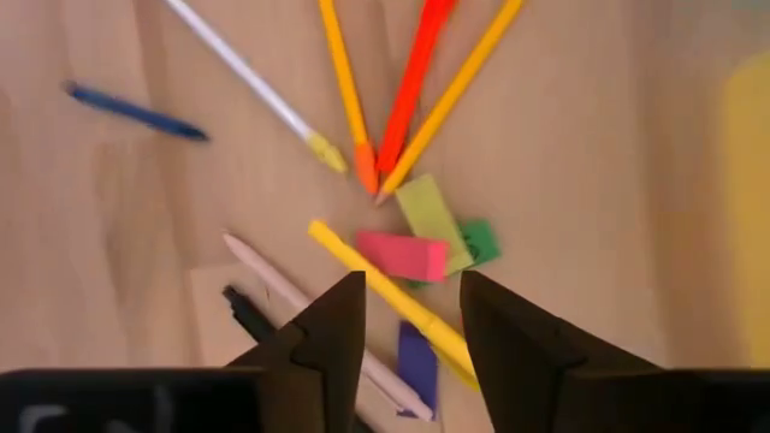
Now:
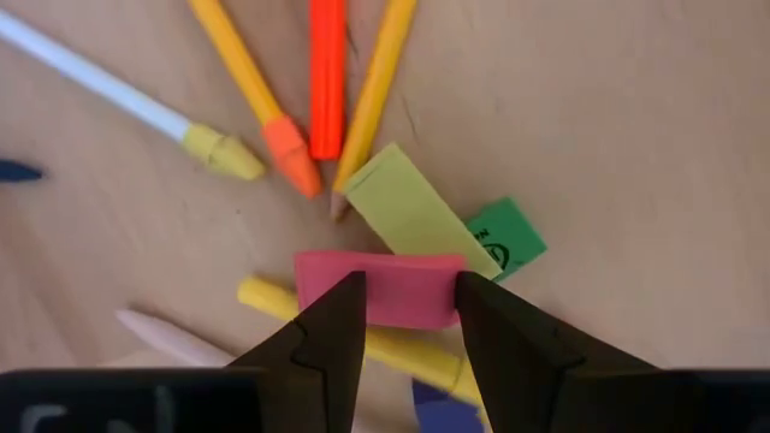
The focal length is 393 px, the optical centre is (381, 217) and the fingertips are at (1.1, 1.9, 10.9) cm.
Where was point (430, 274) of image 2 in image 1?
[431, 251]
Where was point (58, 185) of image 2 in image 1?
[214, 147]
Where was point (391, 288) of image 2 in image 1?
[406, 250]
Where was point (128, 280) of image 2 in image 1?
[237, 214]
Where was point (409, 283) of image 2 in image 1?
[417, 253]
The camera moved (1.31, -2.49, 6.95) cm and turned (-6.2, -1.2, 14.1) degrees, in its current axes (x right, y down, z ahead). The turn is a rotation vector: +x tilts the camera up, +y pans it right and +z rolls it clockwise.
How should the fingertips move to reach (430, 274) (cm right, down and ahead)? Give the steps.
Match in image 1: (431, 251)
Lens distortion: small
Corrected for the turn = (431, 251) rotated by (6.2, 1.2, -14.1) degrees = (441, 195)
Shift in y = 195 - 274 = -79 px
Pixels from centre = 195 - 217 = -22 px
Depth = (focal length * move down - pixels from centre * move ahead) / shift = (393 * (-2.49) - (-22) * 6.95) / (-79) = (-978.57 - (-152.9)) / (-79) = -825.67 / (-79) = 10.5 cm
Right of the camera = (x - centre x) * depth / focal length = (430 - 381) * 10.5 / 393 = 1.3 cm
Down from the camera = (y - centre y) * depth / focal length = (274 - 217) * 10.5 / 393 = 1.5 cm
Offset = (right, down, depth) - fingertips = (1.3, 1.5, 10.5) - (1.1, 1.9, 10.9) = (0.2, -0.4, -0.4) cm
Would closing now pinch that exact spot? yes
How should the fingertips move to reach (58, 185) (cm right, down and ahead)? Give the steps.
Match in image 1: (214, 147)
Lens distortion: small
Corrected for the turn = (214, 147) rotated by (6.2, 1.2, -14.1) degrees = (203, 146)
Shift in x = 203 - 58 = 145 px
Pixels from centre = 203 - 381 = -178 px
Depth = (focal length * move right - pixels from centre * move ahead) / shift = (393 * 1.31 - (-178) * 6.95) / 145 = (514.83 - (-1237.1)) / 145 = 1751.93 / 145 = 12.1 cm
Right of the camera ~ -10.1 cm
Down from the camera ~ -1.0 cm
Offset = (right, down, depth) - fingertips = (-10.1, -1.0, 12.1) - (1.1, 1.9, 10.9) = (-11.2, -2.9, 1.2) cm
Would closing now pinch that exact spot? no
